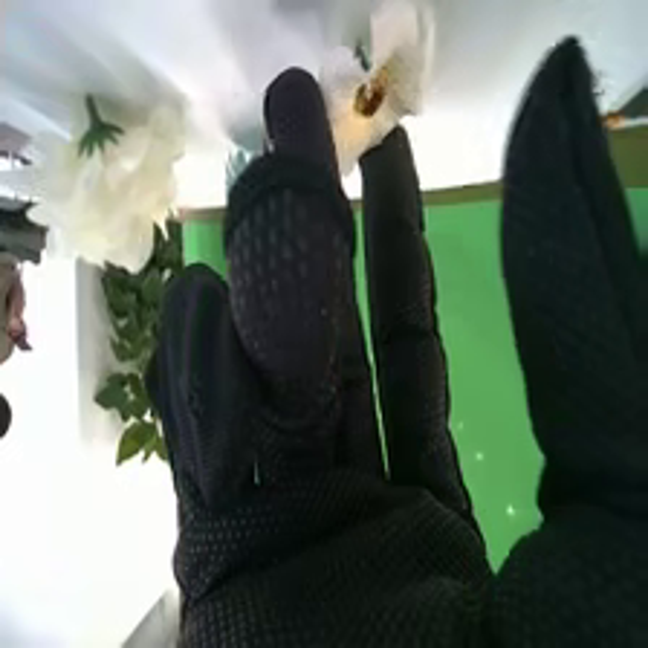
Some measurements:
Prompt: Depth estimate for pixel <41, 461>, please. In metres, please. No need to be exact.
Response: Maybe 2.41 m.

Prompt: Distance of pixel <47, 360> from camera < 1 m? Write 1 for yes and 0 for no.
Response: 0

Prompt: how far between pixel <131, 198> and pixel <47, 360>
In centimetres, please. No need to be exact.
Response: 301 cm

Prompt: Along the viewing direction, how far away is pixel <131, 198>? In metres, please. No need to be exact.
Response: Close to 0.14 m.

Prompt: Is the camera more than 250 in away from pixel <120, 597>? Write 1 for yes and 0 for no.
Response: 0

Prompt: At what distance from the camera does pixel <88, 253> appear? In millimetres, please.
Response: Estimated at 135 mm.

